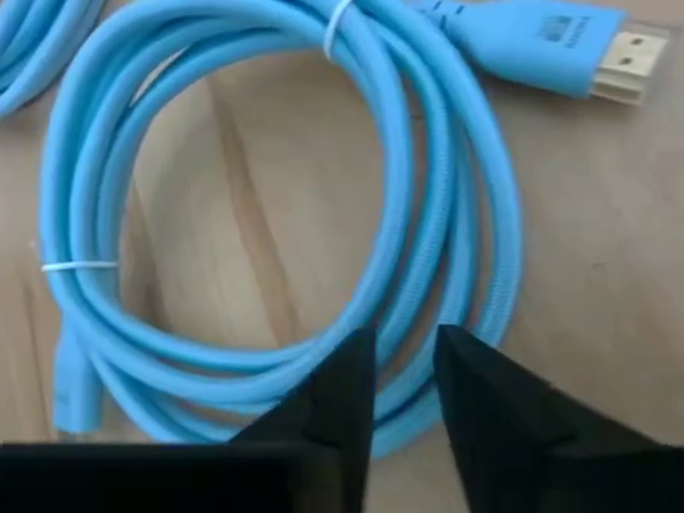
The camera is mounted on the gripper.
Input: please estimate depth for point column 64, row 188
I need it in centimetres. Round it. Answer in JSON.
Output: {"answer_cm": 15}
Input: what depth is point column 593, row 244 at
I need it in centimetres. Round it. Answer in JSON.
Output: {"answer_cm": 9}
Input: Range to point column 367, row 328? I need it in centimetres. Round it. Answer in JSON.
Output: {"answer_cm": 10}
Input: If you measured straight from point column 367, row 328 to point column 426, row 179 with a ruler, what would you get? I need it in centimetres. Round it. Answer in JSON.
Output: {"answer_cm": 4}
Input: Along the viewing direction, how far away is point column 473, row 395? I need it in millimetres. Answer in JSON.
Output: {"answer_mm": 81}
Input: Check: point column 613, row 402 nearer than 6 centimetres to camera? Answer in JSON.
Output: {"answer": false}
